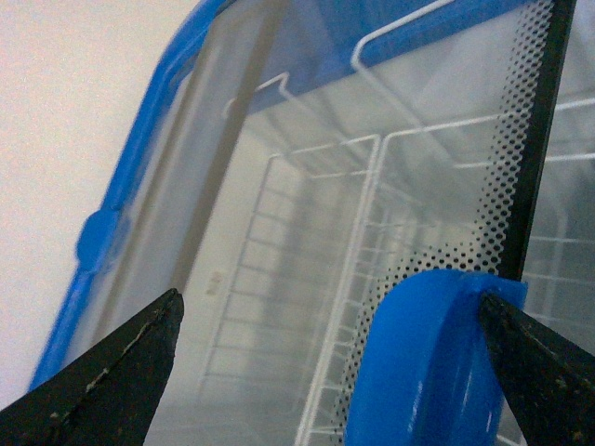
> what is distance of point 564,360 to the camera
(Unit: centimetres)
7.2 centimetres
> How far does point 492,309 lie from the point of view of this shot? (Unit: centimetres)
9.3 centimetres
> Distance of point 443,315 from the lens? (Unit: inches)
3.5 inches
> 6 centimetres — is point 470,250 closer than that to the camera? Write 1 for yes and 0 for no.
0
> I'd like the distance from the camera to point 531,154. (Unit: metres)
0.111 metres
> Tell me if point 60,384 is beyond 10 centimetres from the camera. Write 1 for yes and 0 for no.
0
